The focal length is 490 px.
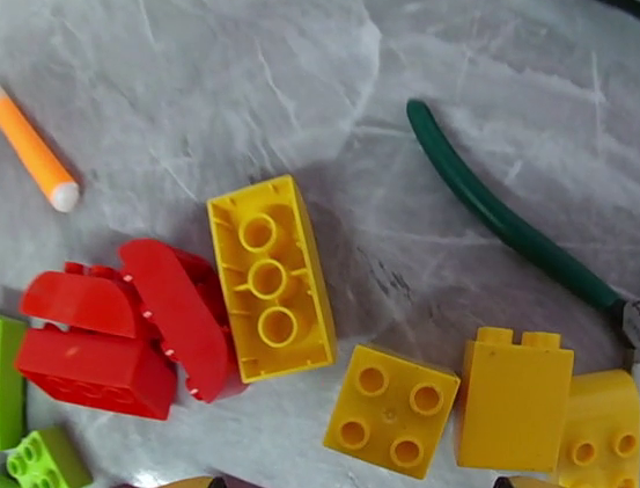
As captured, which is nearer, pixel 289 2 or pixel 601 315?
pixel 601 315

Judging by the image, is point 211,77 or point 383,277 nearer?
point 383,277

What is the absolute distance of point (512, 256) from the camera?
0.167 meters

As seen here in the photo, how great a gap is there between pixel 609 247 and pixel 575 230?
0.015 m

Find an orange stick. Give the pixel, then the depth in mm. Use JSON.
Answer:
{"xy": [27, 143], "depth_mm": 211}

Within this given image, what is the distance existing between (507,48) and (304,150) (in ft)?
0.311

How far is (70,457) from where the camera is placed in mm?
184

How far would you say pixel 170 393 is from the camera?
17.7 centimetres

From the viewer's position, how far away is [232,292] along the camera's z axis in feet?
0.539

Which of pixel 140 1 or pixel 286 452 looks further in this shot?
pixel 140 1

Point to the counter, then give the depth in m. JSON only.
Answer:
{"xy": [227, 43], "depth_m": 0.208}

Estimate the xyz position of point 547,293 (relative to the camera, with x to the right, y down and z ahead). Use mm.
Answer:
(82, 18, 162)

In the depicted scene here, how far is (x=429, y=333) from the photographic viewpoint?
0.554 ft

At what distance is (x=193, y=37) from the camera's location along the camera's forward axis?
21.3 cm

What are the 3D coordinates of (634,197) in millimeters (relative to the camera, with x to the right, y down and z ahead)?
(122, -19, 160)

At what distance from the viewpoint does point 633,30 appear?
170 mm

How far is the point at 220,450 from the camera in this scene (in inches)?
6.97

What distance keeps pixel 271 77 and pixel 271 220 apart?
73mm

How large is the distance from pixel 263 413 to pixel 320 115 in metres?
0.118
